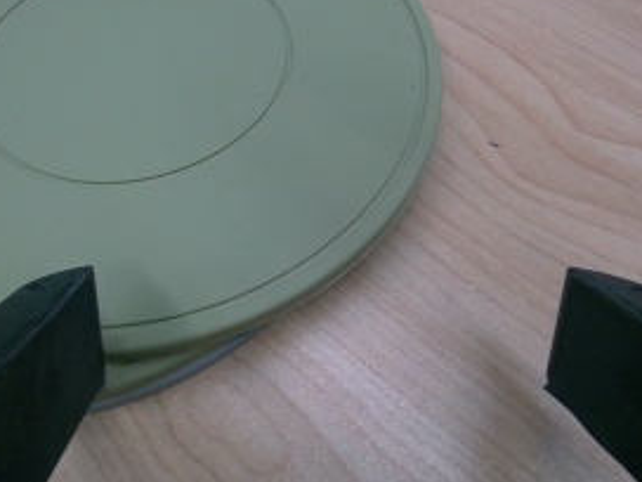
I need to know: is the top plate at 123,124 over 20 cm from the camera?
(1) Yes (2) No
2
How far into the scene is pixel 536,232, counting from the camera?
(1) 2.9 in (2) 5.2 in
2
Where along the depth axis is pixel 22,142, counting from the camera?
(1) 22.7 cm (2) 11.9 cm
2
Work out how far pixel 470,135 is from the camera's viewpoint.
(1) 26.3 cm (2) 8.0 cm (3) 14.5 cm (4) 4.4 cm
3
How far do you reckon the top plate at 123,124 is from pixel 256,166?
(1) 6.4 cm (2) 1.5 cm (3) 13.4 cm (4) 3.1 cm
4
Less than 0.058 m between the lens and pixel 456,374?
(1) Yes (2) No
2
